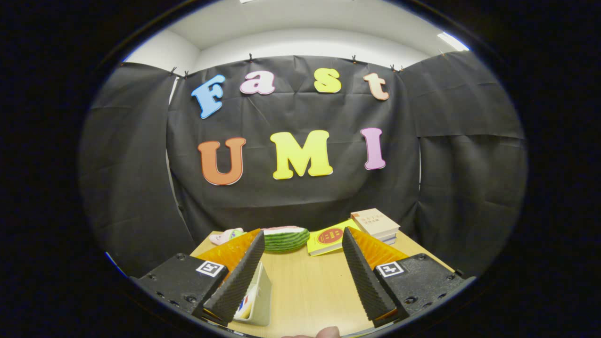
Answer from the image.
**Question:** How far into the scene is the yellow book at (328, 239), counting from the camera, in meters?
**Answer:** 0.60

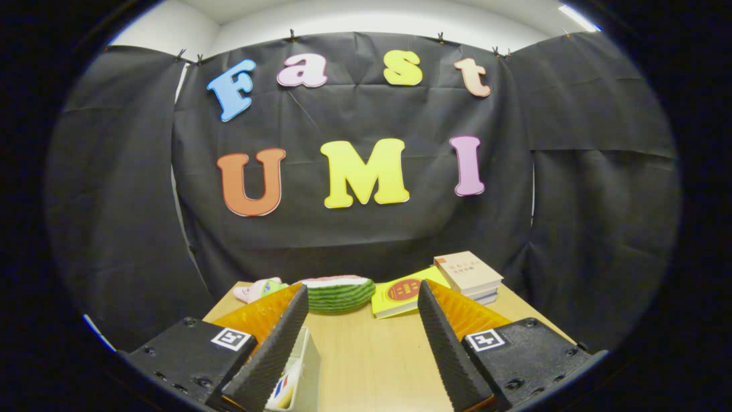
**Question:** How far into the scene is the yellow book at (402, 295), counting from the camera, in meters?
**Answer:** 0.62

